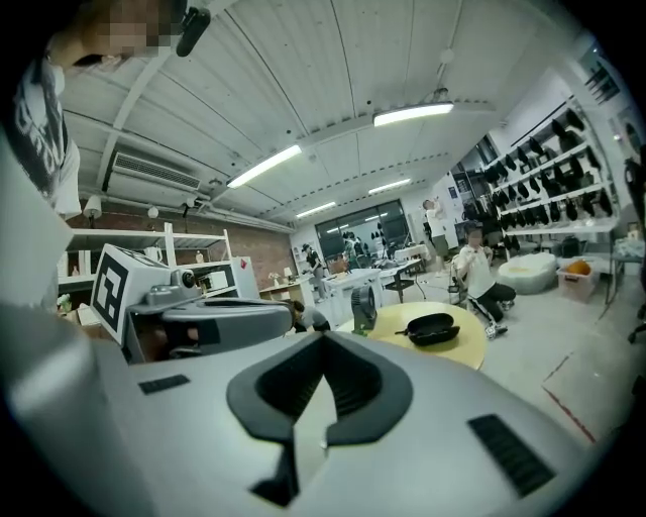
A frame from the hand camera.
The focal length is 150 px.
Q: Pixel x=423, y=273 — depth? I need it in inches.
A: Around 139.3 in.
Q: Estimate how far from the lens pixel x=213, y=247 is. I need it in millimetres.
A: Around 2631 mm.
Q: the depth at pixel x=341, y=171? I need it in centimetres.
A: Around 313.5 cm.
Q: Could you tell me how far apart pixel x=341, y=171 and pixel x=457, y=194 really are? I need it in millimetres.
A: Around 4241 mm.
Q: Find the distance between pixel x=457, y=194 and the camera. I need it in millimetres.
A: Around 3939 mm.
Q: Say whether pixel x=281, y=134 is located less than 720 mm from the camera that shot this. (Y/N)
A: N.
